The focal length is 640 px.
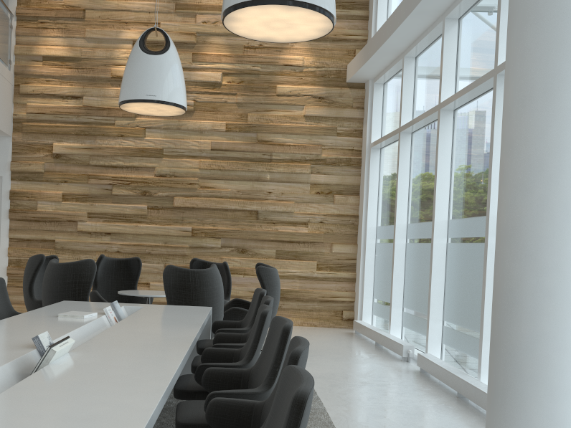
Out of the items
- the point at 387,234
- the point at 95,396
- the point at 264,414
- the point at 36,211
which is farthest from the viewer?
the point at 36,211

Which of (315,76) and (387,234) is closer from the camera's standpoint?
(387,234)

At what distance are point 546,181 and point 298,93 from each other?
307 inches

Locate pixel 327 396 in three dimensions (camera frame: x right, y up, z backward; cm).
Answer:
(40, -171, -590)

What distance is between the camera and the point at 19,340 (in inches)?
150

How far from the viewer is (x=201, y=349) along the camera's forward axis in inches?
224

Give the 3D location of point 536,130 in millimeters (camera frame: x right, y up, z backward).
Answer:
(1477, 489, -3854)

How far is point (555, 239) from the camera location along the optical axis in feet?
12.3

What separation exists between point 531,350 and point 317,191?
7.60m

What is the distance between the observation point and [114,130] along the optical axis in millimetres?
11148

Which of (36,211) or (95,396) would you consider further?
(36,211)

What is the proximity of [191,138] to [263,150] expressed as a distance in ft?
4.23

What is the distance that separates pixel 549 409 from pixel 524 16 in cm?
234

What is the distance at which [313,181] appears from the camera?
36.8 ft

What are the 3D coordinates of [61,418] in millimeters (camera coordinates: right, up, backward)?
(-799, -728, -2193)

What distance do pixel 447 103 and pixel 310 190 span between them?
399cm

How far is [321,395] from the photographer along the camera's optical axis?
19.4 feet

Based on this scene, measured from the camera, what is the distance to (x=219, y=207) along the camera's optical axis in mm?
11111

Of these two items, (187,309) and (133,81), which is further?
(133,81)

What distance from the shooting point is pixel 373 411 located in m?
5.40

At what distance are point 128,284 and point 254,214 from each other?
8.77 ft

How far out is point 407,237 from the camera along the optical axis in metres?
9.30

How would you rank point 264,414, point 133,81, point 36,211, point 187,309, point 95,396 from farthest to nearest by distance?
1. point 36,211
2. point 133,81
3. point 187,309
4. point 264,414
5. point 95,396
